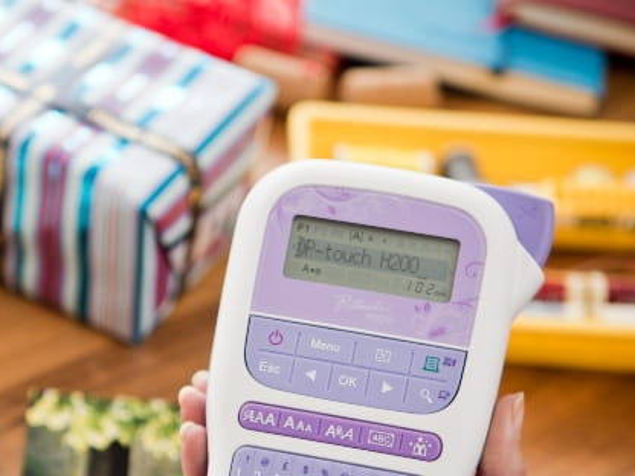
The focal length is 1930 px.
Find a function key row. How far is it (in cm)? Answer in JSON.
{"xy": [353, 366], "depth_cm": 69.8}
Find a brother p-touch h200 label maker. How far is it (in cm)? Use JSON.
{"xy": [345, 435], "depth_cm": 69.6}
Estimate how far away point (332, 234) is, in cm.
69.9
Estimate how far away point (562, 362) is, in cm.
88.2
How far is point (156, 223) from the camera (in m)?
0.820
